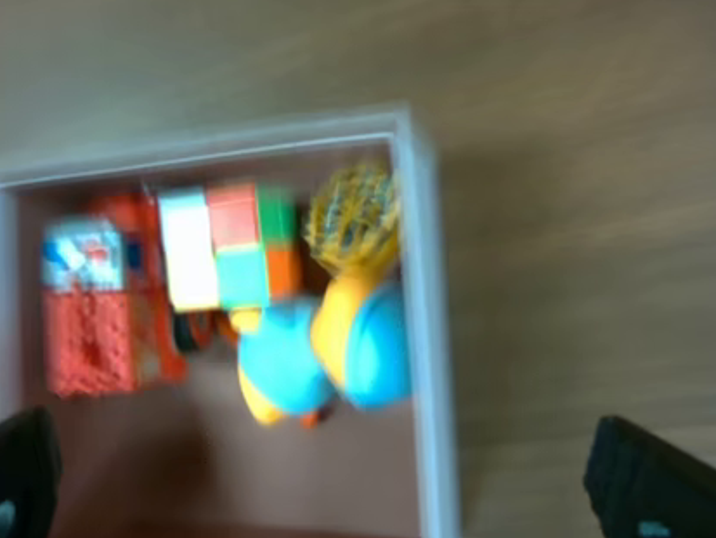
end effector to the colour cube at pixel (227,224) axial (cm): 15.7
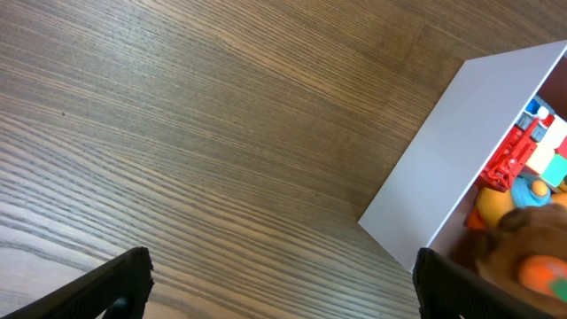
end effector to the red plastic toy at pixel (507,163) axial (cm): 12.9
